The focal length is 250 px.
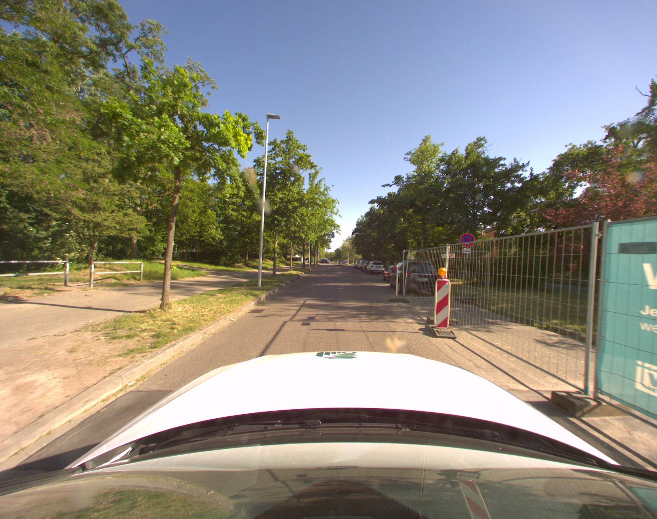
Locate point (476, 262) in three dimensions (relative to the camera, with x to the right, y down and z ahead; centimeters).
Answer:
(862, 25, 1482)

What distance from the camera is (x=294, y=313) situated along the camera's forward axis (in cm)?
716

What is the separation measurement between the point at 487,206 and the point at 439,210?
558cm

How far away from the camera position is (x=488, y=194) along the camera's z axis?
56.4ft

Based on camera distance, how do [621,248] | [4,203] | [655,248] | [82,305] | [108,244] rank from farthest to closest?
[108,244]
[4,203]
[82,305]
[621,248]
[655,248]

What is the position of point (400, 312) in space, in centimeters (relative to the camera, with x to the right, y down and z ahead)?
(205, 162, 743)

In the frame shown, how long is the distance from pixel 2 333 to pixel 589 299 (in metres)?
8.89

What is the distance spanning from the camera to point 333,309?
7823 millimetres

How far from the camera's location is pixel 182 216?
25.8 m

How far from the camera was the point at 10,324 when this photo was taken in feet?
15.7

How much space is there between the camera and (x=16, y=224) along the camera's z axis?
13.1m

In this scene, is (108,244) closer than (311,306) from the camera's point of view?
No

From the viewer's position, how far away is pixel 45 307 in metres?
6.21

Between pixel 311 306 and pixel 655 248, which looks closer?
pixel 655 248

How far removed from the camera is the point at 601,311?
257 cm

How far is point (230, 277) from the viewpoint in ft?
57.1

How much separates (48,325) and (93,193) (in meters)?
10.4

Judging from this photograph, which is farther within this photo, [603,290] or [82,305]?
[82,305]

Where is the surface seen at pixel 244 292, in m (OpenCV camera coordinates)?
(-3.68, 1.40, 10.24)

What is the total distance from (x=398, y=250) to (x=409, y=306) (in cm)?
2558

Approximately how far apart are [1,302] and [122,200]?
7766 mm

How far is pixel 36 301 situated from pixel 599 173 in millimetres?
15884

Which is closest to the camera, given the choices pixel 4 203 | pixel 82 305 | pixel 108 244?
pixel 82 305
